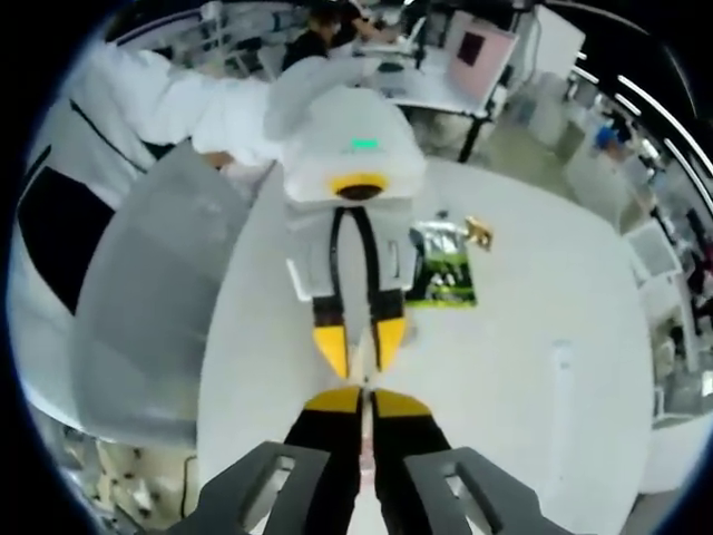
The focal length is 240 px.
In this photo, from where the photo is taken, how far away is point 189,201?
280mm

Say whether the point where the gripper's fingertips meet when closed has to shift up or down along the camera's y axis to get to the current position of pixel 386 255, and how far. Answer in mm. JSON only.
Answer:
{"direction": "up", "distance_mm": 70}

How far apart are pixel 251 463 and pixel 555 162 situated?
3.624 meters

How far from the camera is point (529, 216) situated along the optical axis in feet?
1.530

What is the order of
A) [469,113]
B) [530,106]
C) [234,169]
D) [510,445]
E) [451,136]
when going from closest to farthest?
[510,445], [469,113], [234,169], [451,136], [530,106]

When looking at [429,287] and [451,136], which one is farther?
[451,136]

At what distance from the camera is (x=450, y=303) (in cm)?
34.0

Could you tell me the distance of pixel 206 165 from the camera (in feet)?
0.966

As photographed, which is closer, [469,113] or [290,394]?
[290,394]

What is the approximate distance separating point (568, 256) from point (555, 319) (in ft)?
0.655

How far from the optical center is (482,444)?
248 millimetres

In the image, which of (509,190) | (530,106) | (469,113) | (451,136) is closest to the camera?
(469,113)

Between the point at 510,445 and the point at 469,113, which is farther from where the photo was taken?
the point at 469,113

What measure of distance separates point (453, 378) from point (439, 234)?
24.0 centimetres

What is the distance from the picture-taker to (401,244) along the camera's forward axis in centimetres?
15.6

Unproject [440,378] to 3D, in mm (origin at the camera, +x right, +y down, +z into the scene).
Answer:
(95, 136, 292)

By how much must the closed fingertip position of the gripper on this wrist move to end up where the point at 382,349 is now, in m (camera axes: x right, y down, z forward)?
(-0.003, -0.004, 0.039)

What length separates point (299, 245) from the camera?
143mm

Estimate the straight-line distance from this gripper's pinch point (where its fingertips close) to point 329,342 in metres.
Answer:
0.051

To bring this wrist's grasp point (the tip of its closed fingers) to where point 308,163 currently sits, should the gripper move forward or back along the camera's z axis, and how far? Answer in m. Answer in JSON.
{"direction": "back", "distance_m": 0.050}

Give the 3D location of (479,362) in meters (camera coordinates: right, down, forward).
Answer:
(0.159, 0.123, 0.305)

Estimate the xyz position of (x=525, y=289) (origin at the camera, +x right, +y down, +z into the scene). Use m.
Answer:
(0.284, 0.020, 0.370)

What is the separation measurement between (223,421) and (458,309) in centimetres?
38.2

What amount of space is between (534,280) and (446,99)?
1.543ft

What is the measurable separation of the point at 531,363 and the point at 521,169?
7.706ft

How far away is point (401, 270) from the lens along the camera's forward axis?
0.160 meters

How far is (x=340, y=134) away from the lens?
77 millimetres
